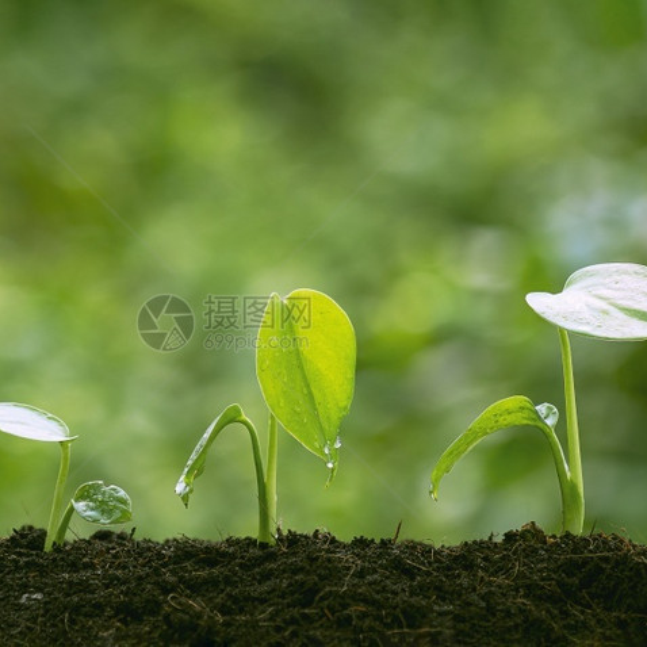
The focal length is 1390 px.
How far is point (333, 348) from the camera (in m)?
0.295
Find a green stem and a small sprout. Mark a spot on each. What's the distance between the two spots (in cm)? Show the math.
Green stem: pixel (574, 447), depth ≈ 30.4 cm
Small sprout: pixel (588, 317), depth ≈ 27.5 cm
Difference across the image ≈ 2.9 cm
Depth difference = 30.4 − 27.5 = 2.9 cm
Straight-line distance = √(difference across the image² + depth difference²) = √(2.9² + 2.9²) = 4.1 cm
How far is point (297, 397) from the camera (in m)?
0.294
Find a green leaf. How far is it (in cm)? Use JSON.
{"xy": [307, 368], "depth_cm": 29.5}
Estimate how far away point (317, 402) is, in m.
0.295
